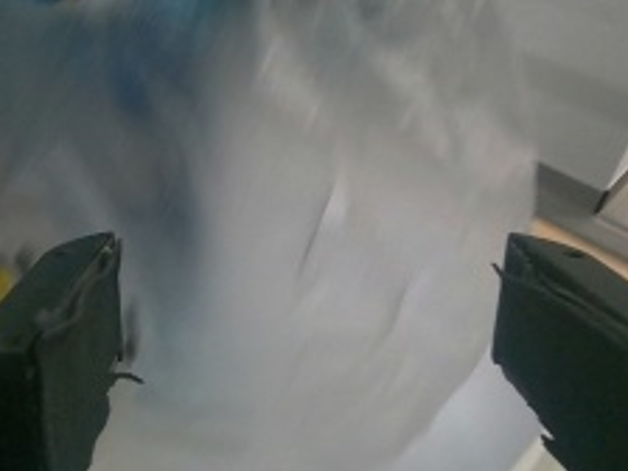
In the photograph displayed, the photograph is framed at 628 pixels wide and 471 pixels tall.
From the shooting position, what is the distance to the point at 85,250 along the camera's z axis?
0.300ft

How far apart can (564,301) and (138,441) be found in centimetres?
25.4

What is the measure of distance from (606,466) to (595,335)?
1.7cm

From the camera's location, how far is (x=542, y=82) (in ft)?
5.654

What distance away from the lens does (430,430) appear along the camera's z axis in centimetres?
32.8

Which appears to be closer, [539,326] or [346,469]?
[539,326]

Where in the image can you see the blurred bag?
(292,186)

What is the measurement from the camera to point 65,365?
0.074 meters

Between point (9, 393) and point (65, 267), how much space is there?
2.4 centimetres

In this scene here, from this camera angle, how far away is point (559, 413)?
9.0 centimetres

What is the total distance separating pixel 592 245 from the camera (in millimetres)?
1636

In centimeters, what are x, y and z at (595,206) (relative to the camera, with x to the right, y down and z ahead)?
(77.0, -8.1, 175.6)

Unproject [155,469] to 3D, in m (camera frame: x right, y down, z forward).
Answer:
(-0.076, 0.111, 0.282)

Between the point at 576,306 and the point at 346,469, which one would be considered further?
the point at 346,469

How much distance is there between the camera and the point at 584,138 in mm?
1718

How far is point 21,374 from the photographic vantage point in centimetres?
6.4

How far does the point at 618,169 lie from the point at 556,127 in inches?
7.59
